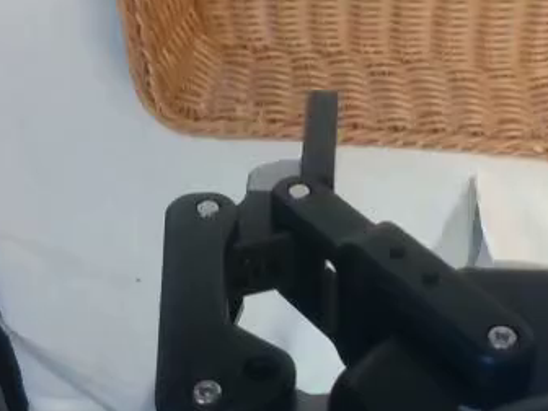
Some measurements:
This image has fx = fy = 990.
Measured from the camera, the surface at (253,2) is 60.3cm away.
The surface at (434,348) is at a depth of 13.8cm.
The range from the camera to the surface at (542,66) is 61.0cm.
